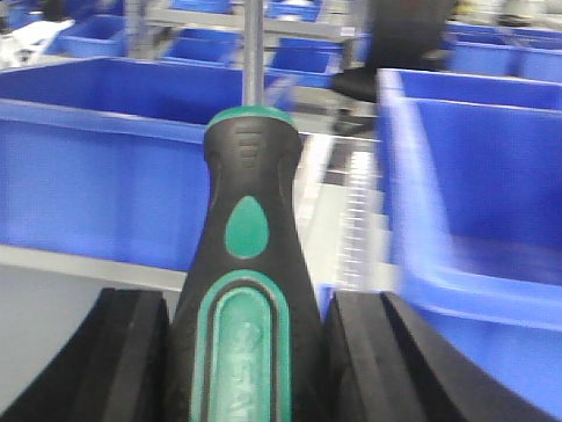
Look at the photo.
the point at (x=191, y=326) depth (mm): 99
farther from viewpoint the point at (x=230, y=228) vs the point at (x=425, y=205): point at (x=425, y=205)
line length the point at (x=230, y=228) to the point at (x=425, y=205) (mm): 276
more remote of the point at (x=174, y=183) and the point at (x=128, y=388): point at (x=174, y=183)
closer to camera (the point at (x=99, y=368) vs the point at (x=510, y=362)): point at (x=99, y=368)
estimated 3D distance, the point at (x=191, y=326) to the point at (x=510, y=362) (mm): 240
